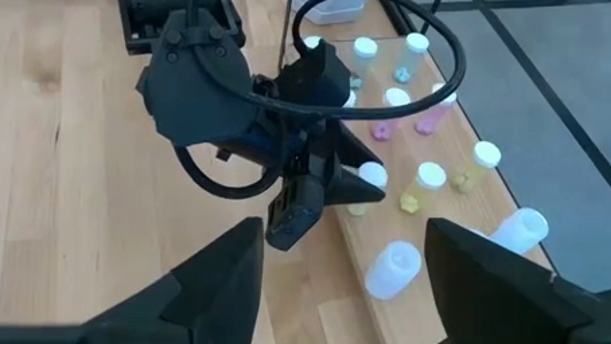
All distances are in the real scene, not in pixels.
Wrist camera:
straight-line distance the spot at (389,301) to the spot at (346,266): 7.3 centimetres
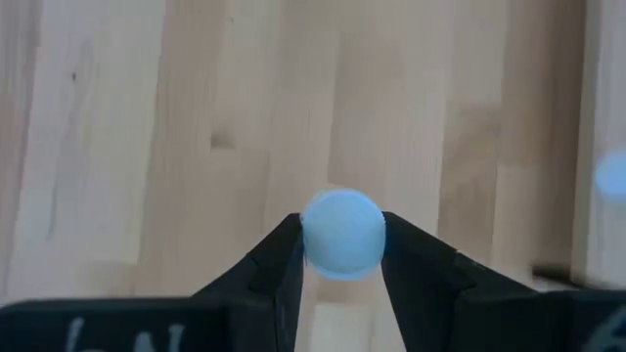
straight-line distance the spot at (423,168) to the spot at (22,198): 32.1 centimetres
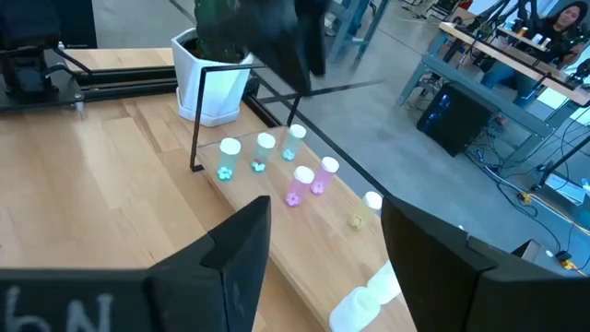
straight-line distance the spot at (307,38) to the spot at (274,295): 30.9 centimetres
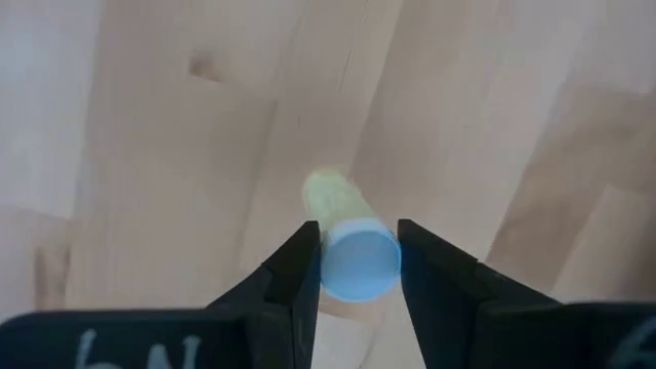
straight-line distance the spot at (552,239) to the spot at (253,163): 17.8 centimetres
